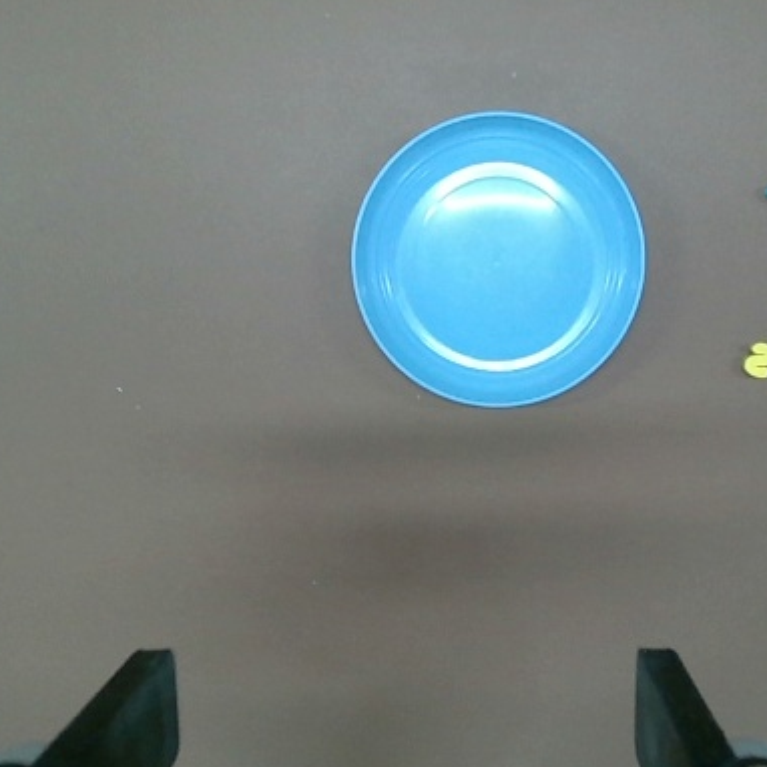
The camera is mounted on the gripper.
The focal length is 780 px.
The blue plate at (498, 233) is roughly 20 cm across.
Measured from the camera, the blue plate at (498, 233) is 54 cm away.
